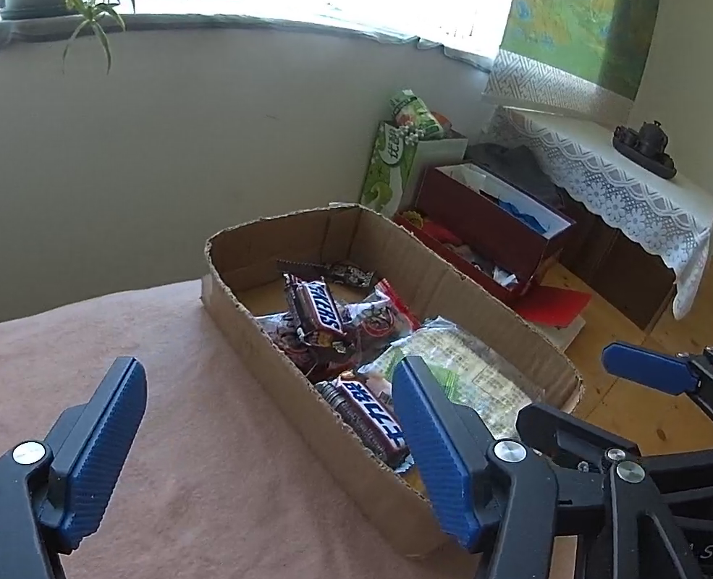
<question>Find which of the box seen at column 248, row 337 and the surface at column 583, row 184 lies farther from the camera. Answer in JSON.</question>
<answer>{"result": "surface at column 583, row 184"}</answer>
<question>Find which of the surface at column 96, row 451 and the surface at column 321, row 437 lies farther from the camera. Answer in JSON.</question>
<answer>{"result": "surface at column 321, row 437"}</answer>
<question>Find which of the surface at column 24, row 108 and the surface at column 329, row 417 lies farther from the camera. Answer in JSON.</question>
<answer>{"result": "surface at column 24, row 108"}</answer>
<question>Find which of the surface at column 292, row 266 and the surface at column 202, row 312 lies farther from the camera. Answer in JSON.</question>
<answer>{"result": "surface at column 292, row 266"}</answer>
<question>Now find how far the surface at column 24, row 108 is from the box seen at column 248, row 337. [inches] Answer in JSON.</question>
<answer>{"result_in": 20.3}</answer>
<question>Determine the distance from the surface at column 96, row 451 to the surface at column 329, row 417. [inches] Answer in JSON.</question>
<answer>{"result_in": 6.2}</answer>
